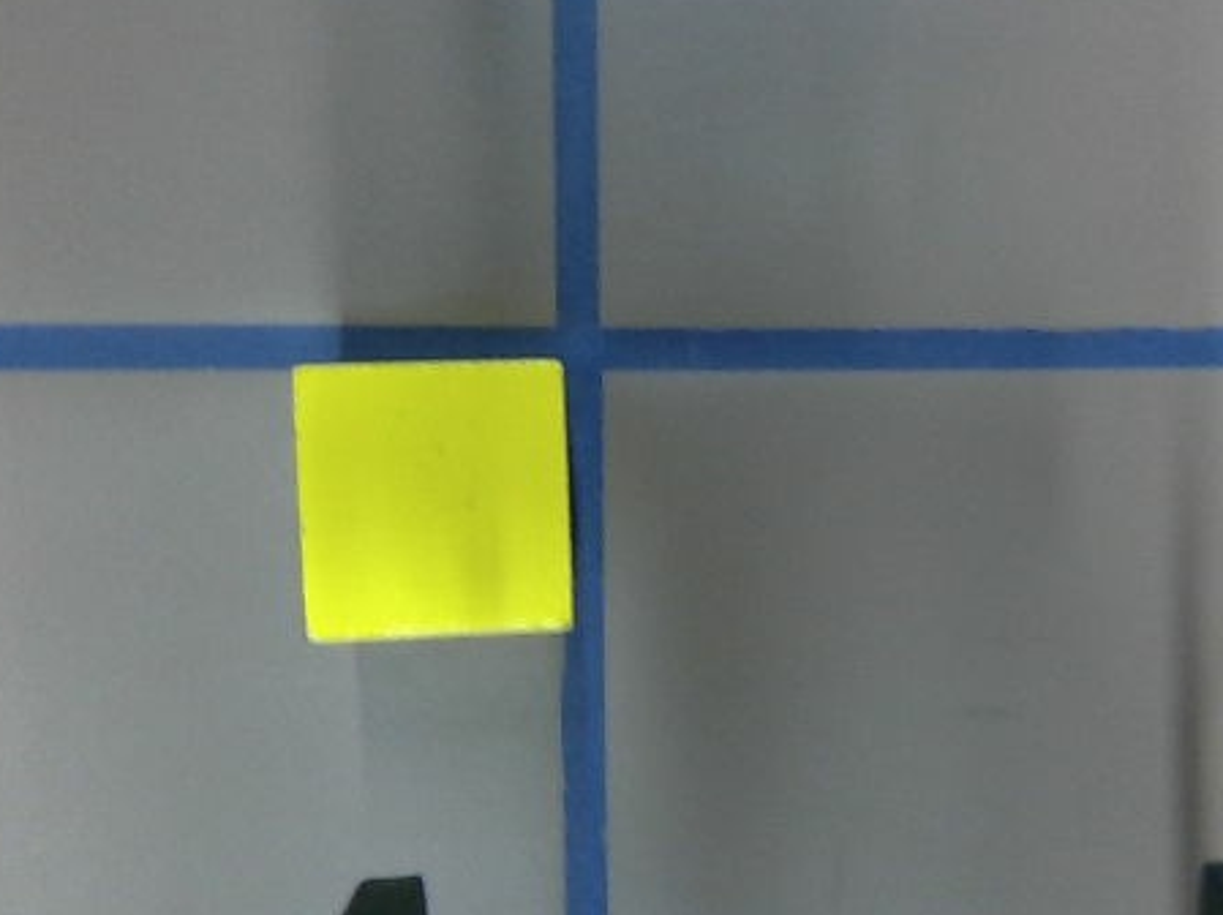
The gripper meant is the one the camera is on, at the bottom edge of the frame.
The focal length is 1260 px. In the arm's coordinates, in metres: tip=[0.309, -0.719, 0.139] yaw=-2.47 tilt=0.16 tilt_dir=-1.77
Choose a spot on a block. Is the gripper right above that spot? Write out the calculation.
Block: pixel (431, 467)
Spot straight below the gripper: (695, 690)
Error right in the image ~ -0.053 m
Error up in the image ~ 0.055 m
Image right, in the arm's axes = (cos(yaw), sin(yaw)) = (cos(-2.47), sin(-2.47)) = (-0.783, -0.622)
Image up, in the arm's axes = (-sin(yaw), cos(yaw)) = (0.622, -0.783)
Move = error right * image right + error up * image up = -0.053 * (-0.783, -0.622) + 0.055 * (0.622, -0.783) = (0.076, -0.010) m
New position = tip + move = (0.309, -0.719) + (0.076, -0.010) = (0.385, -0.729) m
Distance to move = sqrt(0.076**2 + (-0.010)**2) = 0.077 m
Lined up (within 0.02 m)? 0.077 >= 0.02, so no
